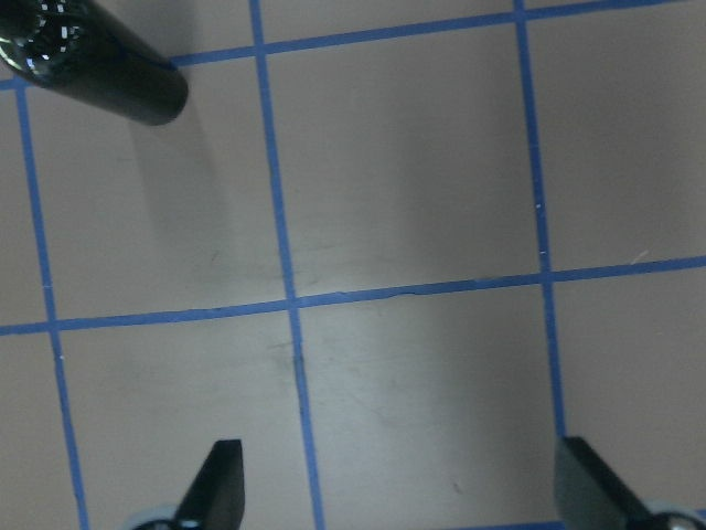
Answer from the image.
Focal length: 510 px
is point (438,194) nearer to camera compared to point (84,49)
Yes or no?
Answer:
no
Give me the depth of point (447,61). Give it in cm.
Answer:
46.8 centimetres
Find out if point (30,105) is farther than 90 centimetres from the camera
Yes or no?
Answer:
no
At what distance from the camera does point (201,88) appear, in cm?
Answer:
48.3 centimetres
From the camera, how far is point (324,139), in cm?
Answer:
47.9 centimetres
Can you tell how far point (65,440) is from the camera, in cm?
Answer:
51.3 centimetres
